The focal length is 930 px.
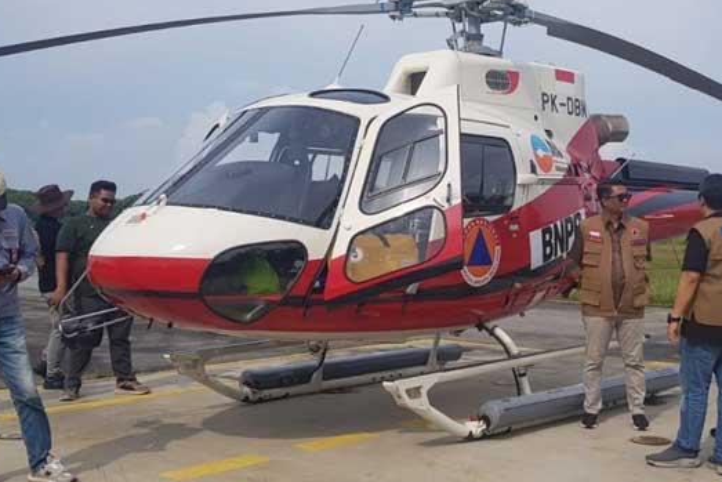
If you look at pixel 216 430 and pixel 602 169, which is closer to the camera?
pixel 216 430

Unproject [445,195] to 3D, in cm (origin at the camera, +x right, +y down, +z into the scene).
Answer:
(59, -32, 657)

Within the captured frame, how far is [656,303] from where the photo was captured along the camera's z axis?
17.9m

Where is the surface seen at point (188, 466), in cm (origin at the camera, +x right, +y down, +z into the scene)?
(-113, 148, 613)

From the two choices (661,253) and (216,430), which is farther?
(661,253)

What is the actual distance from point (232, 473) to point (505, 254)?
2.66m

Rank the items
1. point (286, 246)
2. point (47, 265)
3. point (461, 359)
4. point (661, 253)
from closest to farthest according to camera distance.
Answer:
point (286, 246), point (47, 265), point (461, 359), point (661, 253)

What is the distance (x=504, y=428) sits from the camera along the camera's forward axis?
6.82 meters

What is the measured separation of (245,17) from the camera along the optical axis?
24.6 ft

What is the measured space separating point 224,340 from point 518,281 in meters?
7.45

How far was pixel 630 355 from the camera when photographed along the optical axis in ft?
23.0

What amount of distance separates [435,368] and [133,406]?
2.82 meters

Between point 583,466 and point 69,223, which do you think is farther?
point 69,223

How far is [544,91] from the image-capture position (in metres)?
8.49

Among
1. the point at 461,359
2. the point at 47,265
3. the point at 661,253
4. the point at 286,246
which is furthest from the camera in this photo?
the point at 661,253

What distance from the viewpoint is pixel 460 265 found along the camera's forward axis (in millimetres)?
6687

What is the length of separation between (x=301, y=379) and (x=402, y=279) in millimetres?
2359

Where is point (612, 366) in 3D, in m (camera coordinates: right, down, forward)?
(2.79, 1.40, 10.40)

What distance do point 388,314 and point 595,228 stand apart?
5.59 ft

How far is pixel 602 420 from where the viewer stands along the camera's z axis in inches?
295

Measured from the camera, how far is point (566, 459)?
20.6ft

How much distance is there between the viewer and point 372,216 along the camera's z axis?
6.35 meters

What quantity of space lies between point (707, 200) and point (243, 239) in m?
2.96
